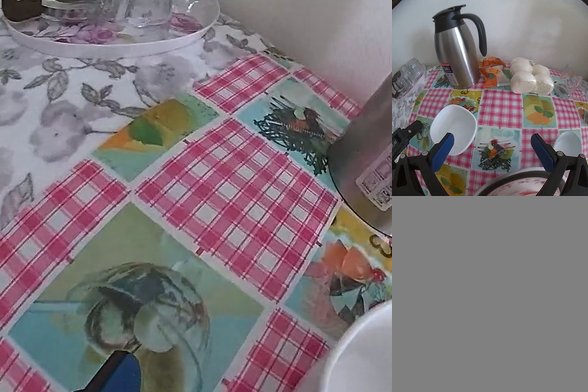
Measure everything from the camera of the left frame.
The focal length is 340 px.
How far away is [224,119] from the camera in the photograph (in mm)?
299

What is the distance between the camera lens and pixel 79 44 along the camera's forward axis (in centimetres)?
30.3

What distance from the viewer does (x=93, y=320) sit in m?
0.180

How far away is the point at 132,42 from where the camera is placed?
1.058 ft

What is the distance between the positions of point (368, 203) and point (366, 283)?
7.0 cm

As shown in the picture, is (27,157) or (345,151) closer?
(27,157)

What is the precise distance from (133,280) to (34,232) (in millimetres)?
74

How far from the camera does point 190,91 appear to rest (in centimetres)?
31.3

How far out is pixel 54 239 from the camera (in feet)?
0.667

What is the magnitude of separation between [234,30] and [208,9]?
4.6 cm

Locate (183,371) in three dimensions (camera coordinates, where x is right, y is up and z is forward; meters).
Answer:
(-0.011, -0.096, 0.174)

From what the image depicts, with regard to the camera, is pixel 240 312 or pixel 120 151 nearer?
pixel 240 312

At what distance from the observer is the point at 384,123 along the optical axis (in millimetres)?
231

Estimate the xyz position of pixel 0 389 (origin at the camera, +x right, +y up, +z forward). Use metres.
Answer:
(-0.116, -0.095, 0.145)

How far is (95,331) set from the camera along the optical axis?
17.7 centimetres

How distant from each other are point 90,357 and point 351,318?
17.6 centimetres

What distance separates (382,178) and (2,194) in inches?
11.16

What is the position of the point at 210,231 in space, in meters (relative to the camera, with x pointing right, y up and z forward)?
(0.009, -0.024, 0.230)

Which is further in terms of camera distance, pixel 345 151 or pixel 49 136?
pixel 345 151

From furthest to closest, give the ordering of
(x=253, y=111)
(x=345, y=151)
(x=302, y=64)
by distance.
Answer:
(x=302, y=64) → (x=253, y=111) → (x=345, y=151)

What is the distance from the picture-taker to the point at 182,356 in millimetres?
179

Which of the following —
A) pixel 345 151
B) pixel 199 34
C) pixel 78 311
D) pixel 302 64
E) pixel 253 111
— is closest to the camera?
pixel 78 311

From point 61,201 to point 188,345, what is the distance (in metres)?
0.124
